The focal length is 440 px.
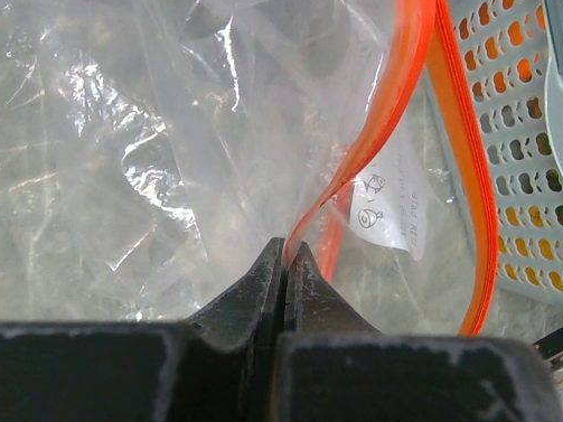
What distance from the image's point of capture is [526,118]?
0.250 meters

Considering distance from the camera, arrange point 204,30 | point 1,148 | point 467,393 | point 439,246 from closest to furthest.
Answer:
point 467,393
point 1,148
point 204,30
point 439,246

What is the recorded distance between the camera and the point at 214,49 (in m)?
0.323

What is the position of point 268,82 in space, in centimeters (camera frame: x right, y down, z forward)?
(-1.0, -9.8, 33.1)

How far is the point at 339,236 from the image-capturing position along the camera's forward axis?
1.111ft

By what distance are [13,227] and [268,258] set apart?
0.771ft

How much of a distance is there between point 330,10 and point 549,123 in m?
0.206

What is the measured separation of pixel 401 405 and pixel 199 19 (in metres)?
0.333

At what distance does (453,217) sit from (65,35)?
12.79 inches

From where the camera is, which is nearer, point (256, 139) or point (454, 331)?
point (256, 139)

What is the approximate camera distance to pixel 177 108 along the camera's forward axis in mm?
316

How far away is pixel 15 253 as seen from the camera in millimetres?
292

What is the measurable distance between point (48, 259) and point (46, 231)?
0.060 ft

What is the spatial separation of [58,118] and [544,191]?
315 millimetres

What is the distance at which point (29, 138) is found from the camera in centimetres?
29.5

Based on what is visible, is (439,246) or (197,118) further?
(439,246)

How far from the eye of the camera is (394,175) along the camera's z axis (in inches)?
13.09

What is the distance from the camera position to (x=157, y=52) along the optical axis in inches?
12.38

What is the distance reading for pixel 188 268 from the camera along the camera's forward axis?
315 millimetres

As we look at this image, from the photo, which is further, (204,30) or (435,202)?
(435,202)

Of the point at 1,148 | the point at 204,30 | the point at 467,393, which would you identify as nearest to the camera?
the point at 467,393

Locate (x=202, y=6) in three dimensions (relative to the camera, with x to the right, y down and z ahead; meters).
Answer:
(-0.059, -0.152, 0.322)

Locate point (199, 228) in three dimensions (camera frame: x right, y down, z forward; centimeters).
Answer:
(-5.8, 1.3, 31.7)
